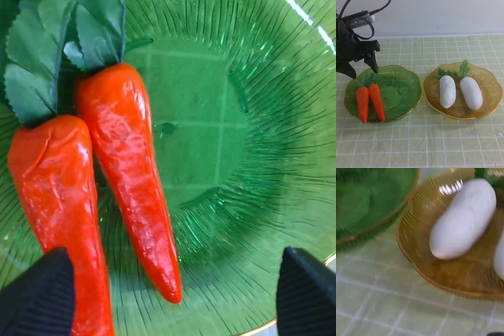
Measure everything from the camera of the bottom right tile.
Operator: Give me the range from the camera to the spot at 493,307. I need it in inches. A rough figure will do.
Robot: Approximately 20 inches
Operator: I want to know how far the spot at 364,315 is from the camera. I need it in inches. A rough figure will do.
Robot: Approximately 21 inches
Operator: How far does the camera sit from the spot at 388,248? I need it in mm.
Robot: Approximately 594 millimeters
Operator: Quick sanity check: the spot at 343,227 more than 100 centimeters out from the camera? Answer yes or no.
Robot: No
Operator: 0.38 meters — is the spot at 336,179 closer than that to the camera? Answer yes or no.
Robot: No
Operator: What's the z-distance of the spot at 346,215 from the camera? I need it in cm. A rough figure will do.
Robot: Approximately 66 centimeters
